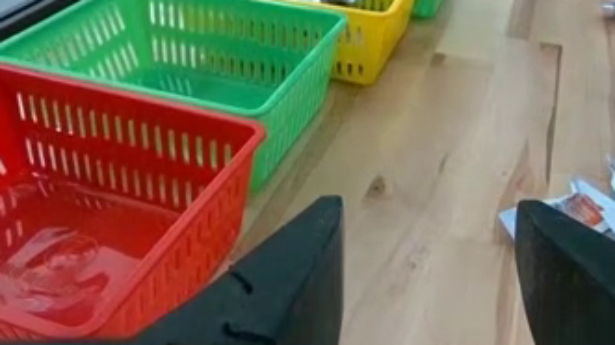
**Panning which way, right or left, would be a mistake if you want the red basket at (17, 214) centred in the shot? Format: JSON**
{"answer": "right"}

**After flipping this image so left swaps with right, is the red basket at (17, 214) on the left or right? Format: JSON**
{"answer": "right"}

